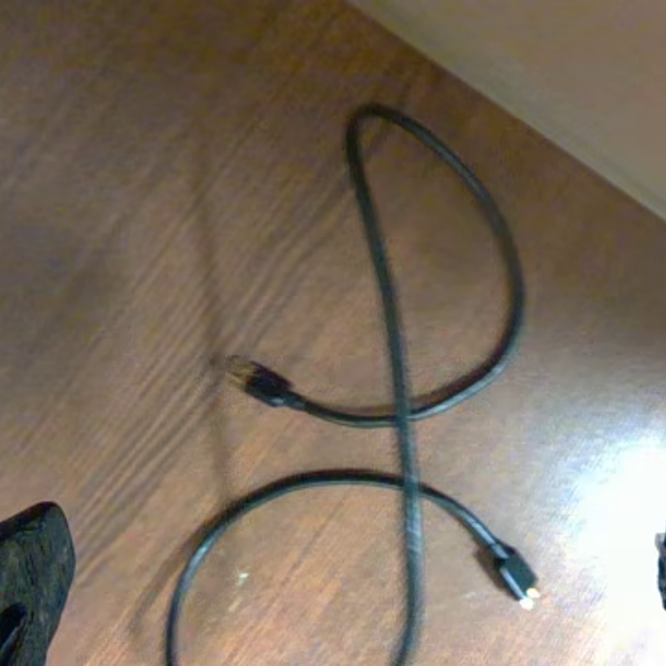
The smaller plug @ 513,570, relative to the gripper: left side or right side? To line up with the smaller plug @ 513,570, the gripper must shift right.
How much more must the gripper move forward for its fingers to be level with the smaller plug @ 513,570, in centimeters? Along the tool axis, the smaller plug @ 513,570 sits beyond the tool tip by 14.8cm.
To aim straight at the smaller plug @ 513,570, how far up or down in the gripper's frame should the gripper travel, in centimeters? In the gripper's frame, the smaller plug @ 513,570's up/down displacement from the approach line is 15.9cm down.
